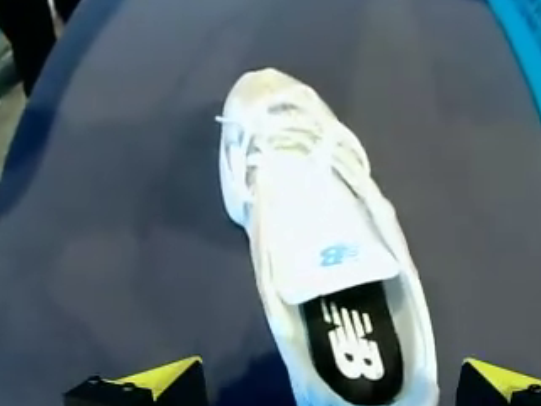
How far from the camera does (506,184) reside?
291mm

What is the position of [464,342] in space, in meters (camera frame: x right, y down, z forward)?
(0.154, 0.113, 0.240)

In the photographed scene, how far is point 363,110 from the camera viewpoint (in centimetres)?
33.0

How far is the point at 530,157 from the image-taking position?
0.991ft

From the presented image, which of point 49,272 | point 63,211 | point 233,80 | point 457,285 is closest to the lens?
point 457,285

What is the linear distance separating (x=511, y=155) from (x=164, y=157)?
34.6 centimetres

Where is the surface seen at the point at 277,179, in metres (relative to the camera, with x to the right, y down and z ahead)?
(0.004, -0.014, 0.206)

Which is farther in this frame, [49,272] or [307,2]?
[307,2]

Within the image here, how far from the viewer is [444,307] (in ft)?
0.830

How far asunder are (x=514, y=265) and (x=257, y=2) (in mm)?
423

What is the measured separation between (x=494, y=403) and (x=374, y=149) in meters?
0.268

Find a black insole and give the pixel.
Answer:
(351, 346)

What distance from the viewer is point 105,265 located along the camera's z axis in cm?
28.7

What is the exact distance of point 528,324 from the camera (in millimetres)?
238

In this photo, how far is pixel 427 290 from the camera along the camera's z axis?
0.260 m

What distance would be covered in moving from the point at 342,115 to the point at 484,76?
0.192 meters

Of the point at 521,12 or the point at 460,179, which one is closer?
the point at 460,179

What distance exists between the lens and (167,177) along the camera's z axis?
12.41 inches
